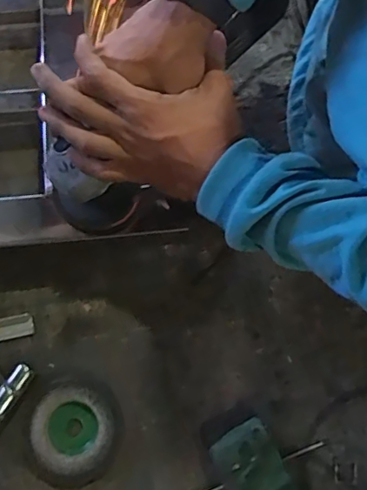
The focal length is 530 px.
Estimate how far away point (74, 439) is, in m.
0.503
